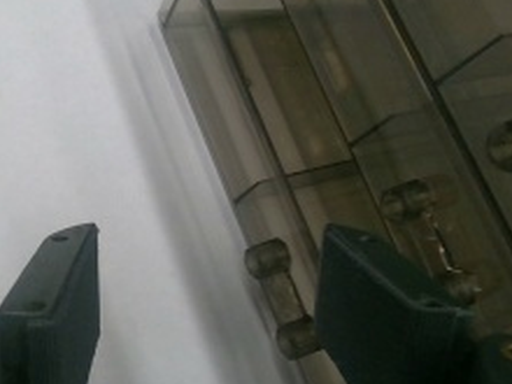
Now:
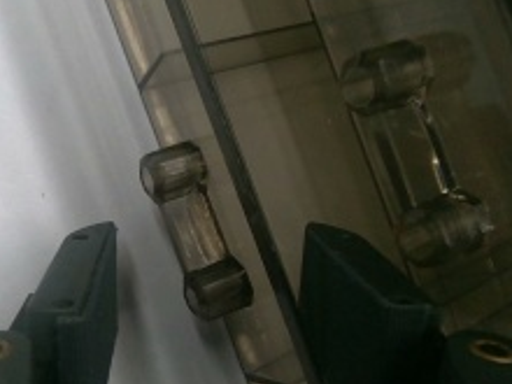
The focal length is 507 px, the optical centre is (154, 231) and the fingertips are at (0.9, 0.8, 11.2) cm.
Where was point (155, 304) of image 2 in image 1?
[245, 353]
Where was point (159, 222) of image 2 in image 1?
[257, 294]
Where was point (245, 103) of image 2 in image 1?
[315, 212]
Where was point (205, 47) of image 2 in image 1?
[289, 177]
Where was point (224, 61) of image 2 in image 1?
[299, 183]
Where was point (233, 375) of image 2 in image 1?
out of view
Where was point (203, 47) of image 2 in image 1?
[288, 177]
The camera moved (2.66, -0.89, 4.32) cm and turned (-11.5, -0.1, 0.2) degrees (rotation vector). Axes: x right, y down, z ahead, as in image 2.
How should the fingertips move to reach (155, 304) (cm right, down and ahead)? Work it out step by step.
In image 1: (245, 353)
Lens distortion: small
With the camera's turn undone = (245, 353) rotated by (11.5, 0.1, -0.2) degrees = (244, 249)
Disparity in x = 244 - 155 = 89 px
Pixels from centre = 244 - 154 = 90 px
Depth = (focal length · move right - pixels from centre · move ahead) / disparity = (507 · 2.66 - 90 · 4.32) / 89 = (1348.62 - 388.8) / 89 = 959.82 / 89 = 10.8 cm
Right of the camera = (x - centre x) · depth / focal length = (155 - 154) · 10.8 / 507 = 0.0 cm
Down from the camera = (y - centre y) · depth / focal length = (304 - 231) · 10.8 / 507 = 1.6 cm
Offset = (right, down, depth) - fingertips = (0.0, 1.6, 10.8) - (0.9, 0.8, 11.2) = (-0.9, 0.8, -0.4) cm
Would the fingertips close on that exact spot? yes
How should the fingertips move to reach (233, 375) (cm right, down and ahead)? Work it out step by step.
In image 1: out of view, so can't triangulate
Estimated depth ≈ 12.0 cm
Right of the camera = (x - centre x) · depth / focal length = (233 - 154) · 12.0 / 507 = 1.9 cm
Down from the camera = (y - centre y) · depth / focal length = (375 - 231) · 12.0 / 507 = 3.4 cm
Offset = (right, down, depth) - fingertips = (1.9, 3.4, 12.0) - (0.9, 0.8, 11.2) = (1.0, 2.6, 0.8) cm
Would the fingertips close on that exact spot? no
